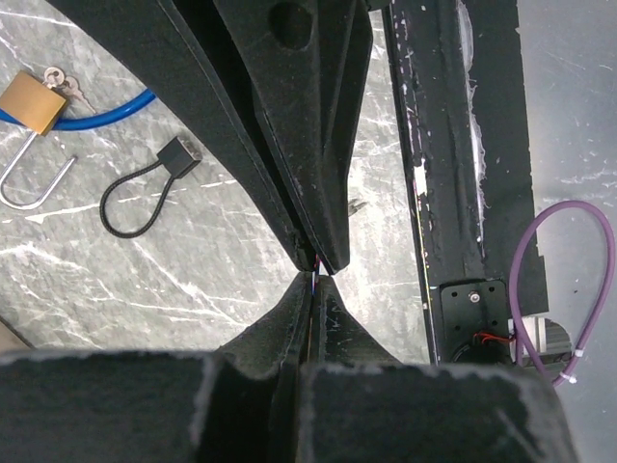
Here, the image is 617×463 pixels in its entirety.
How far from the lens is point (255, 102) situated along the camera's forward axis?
94mm

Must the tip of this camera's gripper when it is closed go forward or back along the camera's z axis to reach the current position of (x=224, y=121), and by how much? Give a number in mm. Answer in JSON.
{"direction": "back", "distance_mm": 53}

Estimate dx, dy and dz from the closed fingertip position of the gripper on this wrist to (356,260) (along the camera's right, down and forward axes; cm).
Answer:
(5.0, 1.4, 31.0)

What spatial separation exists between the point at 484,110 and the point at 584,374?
1.053 ft

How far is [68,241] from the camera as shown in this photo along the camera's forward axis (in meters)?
0.497

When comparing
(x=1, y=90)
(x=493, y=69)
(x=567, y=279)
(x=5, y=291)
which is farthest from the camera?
(x=5, y=291)

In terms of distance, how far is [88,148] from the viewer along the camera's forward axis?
0.468 m

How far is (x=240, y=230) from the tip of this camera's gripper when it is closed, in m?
0.329

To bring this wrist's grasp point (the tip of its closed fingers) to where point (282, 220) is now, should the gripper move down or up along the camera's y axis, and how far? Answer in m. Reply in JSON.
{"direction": "up", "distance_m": 0.022}

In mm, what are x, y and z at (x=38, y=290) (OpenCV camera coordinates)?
(-323, 71, 517)

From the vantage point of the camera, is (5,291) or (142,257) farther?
(5,291)

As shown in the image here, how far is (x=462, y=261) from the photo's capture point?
0.444 meters

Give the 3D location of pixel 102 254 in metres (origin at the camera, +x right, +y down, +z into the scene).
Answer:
(-0.237, 0.026, 0.495)

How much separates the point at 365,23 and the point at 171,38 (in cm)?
6.9

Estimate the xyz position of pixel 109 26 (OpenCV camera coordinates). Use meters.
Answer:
(-0.037, -0.038, 0.080)

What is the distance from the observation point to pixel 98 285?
1.657ft

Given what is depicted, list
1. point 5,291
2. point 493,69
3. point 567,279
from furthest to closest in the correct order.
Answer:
point 5,291
point 567,279
point 493,69

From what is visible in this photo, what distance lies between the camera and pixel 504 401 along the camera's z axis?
0.031 meters

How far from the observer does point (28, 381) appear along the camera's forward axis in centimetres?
3.4

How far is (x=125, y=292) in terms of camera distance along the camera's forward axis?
0.503m

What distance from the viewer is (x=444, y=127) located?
0.415 metres

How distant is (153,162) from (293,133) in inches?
15.96

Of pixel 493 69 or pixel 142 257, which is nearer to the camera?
pixel 493 69

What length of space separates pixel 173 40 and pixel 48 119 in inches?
17.41

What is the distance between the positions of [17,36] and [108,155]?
0.148 meters

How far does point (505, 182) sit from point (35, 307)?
0.563 m

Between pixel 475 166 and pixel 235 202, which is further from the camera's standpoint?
pixel 235 202
